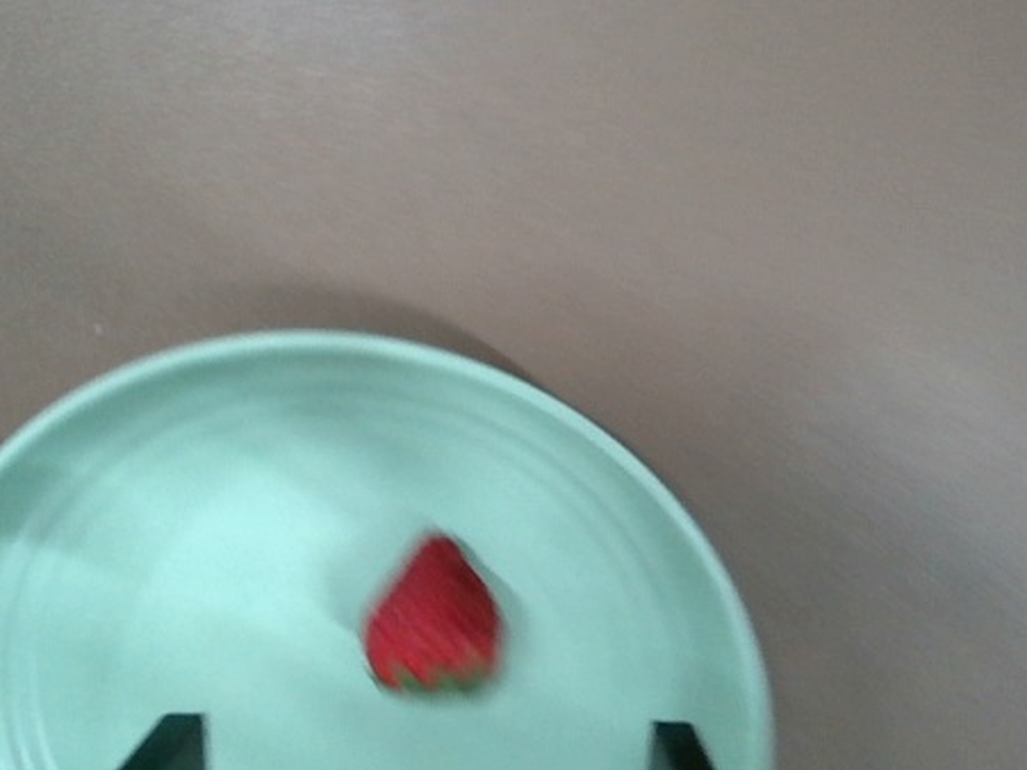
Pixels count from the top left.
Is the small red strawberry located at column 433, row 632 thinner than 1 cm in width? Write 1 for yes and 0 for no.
0

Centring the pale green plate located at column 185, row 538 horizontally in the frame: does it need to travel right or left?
right

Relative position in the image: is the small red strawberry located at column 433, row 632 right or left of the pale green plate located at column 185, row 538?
right

